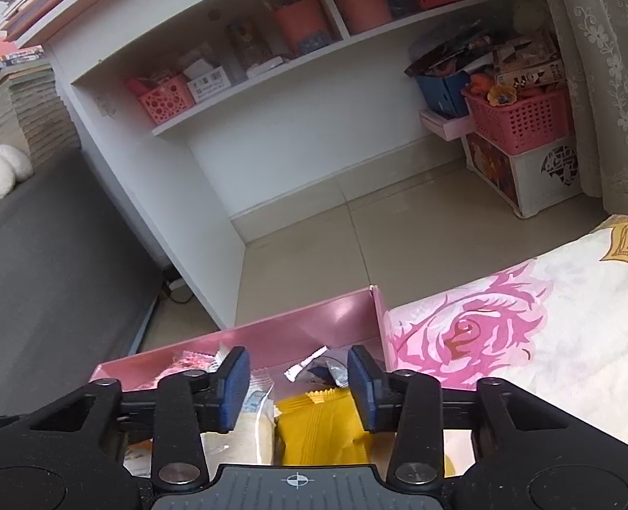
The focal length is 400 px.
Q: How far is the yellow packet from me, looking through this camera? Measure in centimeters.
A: 18.3 centimetres.
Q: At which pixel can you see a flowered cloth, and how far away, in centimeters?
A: 541,371, 20.0 centimetres
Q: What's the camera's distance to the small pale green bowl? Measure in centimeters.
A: Not in frame.
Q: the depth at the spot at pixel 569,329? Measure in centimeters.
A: 21.2 centimetres.
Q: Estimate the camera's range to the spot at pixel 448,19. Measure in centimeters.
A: 84.1 centimetres.
